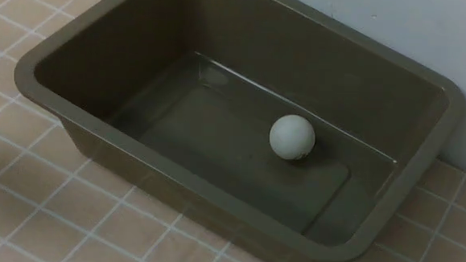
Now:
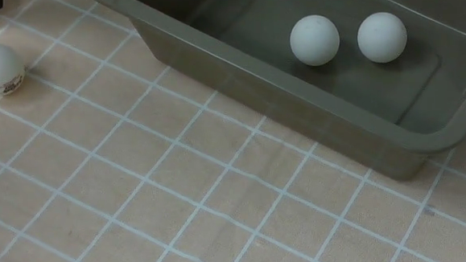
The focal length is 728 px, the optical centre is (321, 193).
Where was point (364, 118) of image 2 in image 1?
[275, 227]
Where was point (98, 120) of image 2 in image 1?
[15, 207]
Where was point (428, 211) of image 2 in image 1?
out of view
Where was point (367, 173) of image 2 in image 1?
out of view
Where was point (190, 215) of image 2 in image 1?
out of view
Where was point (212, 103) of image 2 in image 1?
[130, 197]
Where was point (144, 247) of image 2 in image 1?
out of view
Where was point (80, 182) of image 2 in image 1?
out of view
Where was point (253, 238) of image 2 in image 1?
out of view
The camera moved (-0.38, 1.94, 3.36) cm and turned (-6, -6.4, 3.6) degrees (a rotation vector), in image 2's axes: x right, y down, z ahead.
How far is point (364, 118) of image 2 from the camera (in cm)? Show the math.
Same point in image 1: (275, 227)
Lens distortion: small
Corrected for the turn = (275, 227) rotated by (6, 6.4, -3.6) degrees = (356, 151)
Shift in y = 151 - 118 = 33 px
Pixels from centre = 151 - 193 = -42 px
Depth = (focal length · move down - pixels from centre · move ahead) / shift = (728 · 1.94 - (-42) · 3.36) / 33 = (1412.32 - (-141.12)) / 33 = 1553.44 / 33 = 47.1 cm
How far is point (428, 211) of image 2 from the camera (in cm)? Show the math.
Same point in image 1: out of view, so can't triangulate
Estimated depth ≈ 53.1 cm
